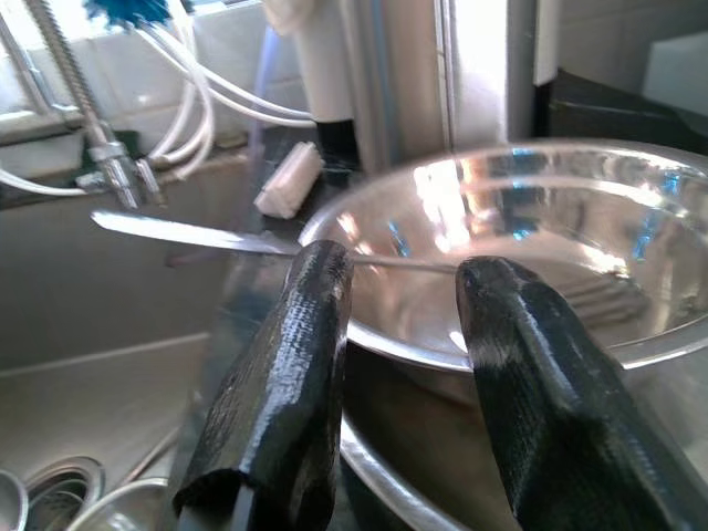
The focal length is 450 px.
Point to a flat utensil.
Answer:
(189,233)

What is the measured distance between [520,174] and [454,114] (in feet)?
0.240

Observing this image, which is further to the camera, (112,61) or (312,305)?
(112,61)

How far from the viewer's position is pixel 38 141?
0.458m

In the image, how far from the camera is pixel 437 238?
202 mm

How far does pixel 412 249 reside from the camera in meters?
0.200

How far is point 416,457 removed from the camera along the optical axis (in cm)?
13.3

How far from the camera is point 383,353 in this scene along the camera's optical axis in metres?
0.129

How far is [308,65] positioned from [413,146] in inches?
5.77

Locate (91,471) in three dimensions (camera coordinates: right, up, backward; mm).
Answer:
(-266, -218, -443)

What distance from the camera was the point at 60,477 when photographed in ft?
1.459

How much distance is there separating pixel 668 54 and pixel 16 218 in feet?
2.226

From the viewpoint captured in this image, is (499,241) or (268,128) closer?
(499,241)

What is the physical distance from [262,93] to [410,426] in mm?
404

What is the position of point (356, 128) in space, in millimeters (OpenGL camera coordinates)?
(2, 82, -279)

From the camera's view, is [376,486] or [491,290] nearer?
[491,290]

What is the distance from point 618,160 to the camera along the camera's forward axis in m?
0.175

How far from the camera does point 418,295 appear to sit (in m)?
0.204
